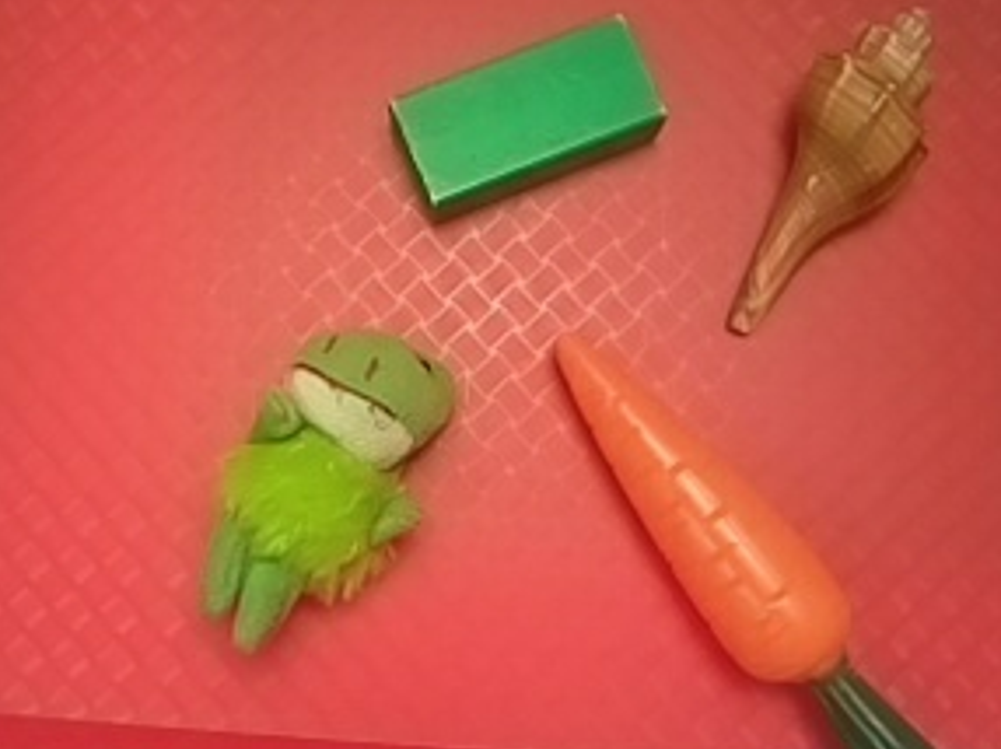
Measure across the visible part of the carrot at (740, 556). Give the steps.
Real size ~ 2.6 cm
Edges: (691, 594), (786, 522)
Apparent size = sqrt((786 - 691)**2 + (594 - 522)**2) = 119 px
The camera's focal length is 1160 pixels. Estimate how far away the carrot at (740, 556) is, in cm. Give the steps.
Distance = focal length * real size / apparent size = 1160 * 2.6 / 119 = 25.3 cm
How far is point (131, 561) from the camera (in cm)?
27.9
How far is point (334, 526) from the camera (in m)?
0.245
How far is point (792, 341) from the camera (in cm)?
27.9
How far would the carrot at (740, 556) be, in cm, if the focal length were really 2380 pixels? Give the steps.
Distance = focal length * real size / apparent size = 2380 * 2.6 / 119 = 52.0 cm
